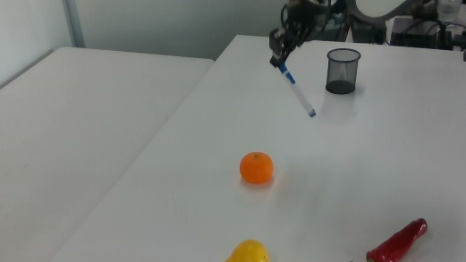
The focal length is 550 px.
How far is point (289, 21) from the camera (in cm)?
106.2
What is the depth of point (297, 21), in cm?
105.0
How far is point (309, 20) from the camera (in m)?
1.04
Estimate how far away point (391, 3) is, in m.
0.87
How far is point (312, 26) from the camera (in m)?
1.06
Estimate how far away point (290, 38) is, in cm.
109.7
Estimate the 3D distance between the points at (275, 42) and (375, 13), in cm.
23.3
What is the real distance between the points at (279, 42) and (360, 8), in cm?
21.2
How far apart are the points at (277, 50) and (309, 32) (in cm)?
9.3
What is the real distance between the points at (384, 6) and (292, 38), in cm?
24.4
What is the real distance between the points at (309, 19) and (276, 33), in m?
0.07
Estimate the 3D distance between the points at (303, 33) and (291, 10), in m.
0.07
